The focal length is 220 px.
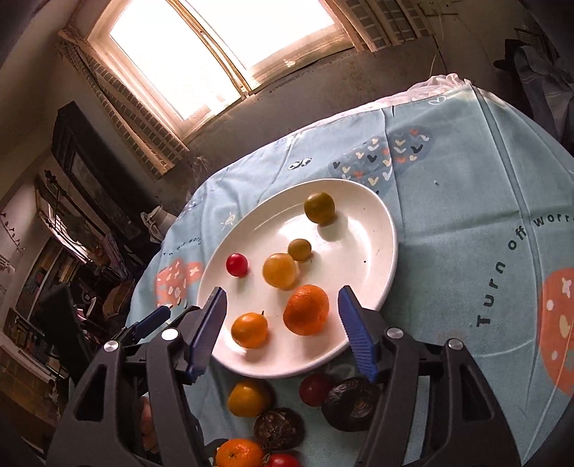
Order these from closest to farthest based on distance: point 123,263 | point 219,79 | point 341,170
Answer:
point 341,170
point 219,79
point 123,263

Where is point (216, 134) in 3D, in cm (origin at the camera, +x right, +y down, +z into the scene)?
(-36.5, -53.6, 105.9)

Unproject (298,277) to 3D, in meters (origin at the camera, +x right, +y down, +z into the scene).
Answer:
(0.015, 0.047, 0.242)

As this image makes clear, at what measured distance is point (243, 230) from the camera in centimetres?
33.8

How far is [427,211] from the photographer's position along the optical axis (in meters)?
0.193

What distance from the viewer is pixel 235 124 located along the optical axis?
3.313 feet

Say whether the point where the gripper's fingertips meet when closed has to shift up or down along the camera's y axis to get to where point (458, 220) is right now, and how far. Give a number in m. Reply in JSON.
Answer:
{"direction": "up", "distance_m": 0.050}

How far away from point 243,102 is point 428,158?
3.137 ft

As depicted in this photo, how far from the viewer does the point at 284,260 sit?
229 mm

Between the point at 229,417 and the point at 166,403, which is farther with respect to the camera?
the point at 229,417

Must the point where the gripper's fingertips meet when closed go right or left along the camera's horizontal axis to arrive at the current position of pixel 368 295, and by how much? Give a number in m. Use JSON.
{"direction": "right", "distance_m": 0.070}

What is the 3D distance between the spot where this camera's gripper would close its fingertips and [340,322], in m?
0.081

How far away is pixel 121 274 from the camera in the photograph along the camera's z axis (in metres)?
1.631

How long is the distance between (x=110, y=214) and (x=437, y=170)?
1.991 m

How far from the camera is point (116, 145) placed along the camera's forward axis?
1.141 meters

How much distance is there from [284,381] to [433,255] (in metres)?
0.179

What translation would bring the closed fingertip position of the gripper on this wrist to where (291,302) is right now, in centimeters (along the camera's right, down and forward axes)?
(0.4, 1.9, 4.6)

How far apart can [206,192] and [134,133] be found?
0.754m

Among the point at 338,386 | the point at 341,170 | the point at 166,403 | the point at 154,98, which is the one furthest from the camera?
the point at 154,98

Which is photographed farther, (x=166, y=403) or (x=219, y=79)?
(x=219, y=79)

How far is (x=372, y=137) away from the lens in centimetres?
31.1

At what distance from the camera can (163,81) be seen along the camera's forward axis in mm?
913

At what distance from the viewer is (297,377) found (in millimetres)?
170

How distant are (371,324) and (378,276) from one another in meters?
0.105

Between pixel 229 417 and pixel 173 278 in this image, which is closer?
pixel 229 417

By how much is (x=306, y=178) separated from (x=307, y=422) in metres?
0.334

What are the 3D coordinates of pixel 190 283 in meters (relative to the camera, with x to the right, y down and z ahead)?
(-0.158, 0.083, 0.342)
